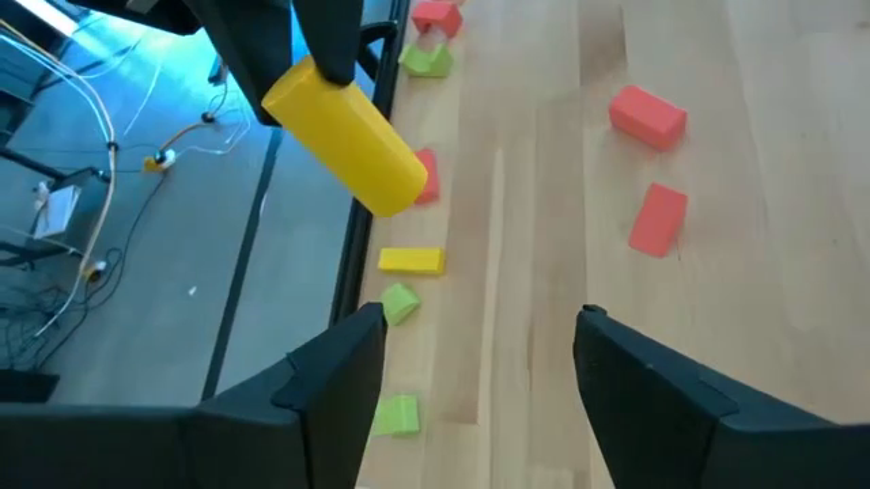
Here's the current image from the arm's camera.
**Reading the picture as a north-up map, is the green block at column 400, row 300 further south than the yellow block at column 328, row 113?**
Yes.

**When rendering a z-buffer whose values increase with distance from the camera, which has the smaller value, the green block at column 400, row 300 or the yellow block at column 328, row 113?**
The yellow block.

